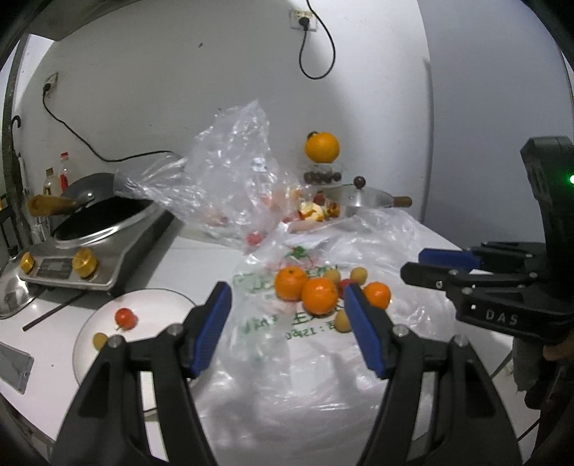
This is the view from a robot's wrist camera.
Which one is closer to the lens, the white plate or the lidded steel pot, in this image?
The white plate
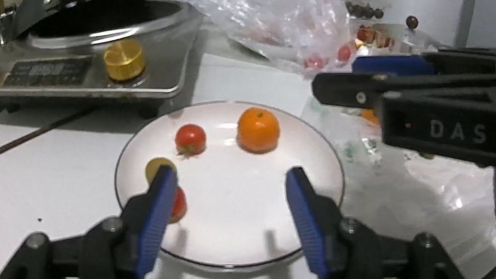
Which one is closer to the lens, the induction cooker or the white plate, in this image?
The white plate
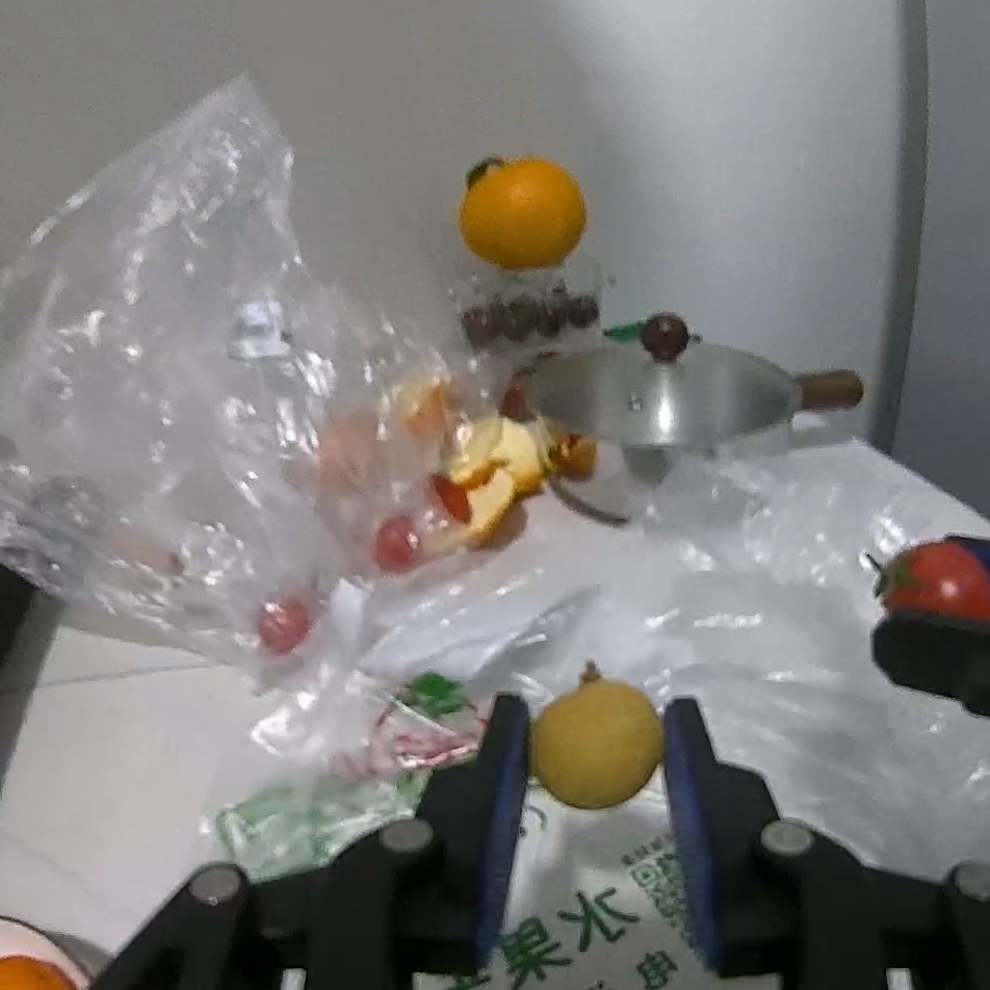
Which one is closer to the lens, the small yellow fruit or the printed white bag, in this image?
The small yellow fruit
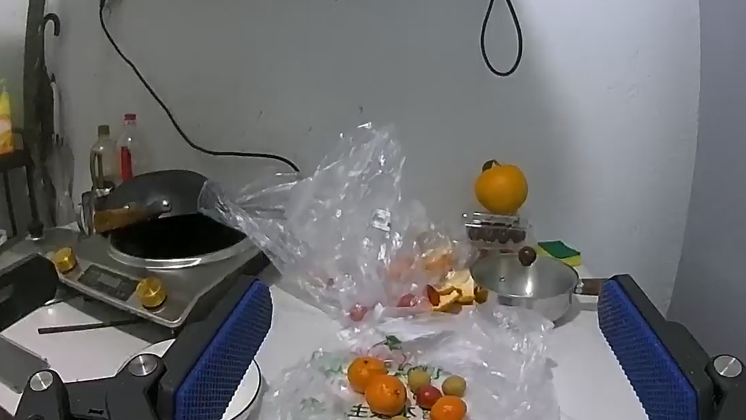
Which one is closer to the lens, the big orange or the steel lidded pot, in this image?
The steel lidded pot
